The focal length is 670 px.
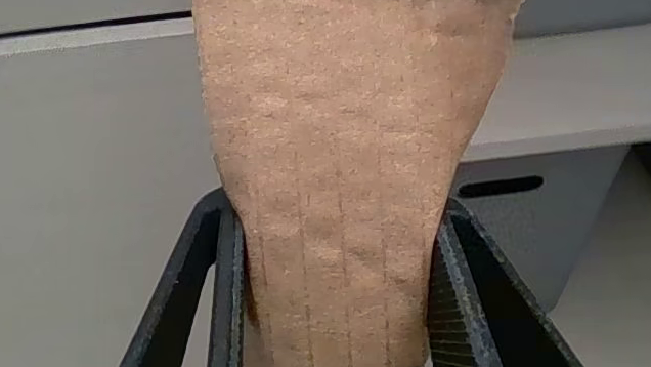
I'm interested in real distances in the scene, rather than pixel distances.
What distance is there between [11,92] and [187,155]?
105mm

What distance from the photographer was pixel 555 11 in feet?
1.726

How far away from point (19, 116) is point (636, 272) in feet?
2.538

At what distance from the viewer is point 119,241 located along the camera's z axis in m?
0.452

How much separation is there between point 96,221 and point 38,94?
0.104 m

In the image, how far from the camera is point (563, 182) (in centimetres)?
64.0

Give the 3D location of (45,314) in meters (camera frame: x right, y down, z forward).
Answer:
(-0.216, 0.100, 0.493)

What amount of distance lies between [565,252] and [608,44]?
10.31 inches

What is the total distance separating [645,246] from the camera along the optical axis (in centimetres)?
90.4

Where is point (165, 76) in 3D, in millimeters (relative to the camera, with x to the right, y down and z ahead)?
(-89, -58, 366)

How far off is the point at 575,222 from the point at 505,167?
12.7 centimetres

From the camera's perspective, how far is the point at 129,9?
351 millimetres

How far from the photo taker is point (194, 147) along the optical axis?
40.4 centimetres

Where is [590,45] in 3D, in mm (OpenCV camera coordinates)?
(199, -103, 535)

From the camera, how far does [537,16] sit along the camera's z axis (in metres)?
0.528

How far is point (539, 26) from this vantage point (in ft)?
1.753

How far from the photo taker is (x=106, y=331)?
519 millimetres
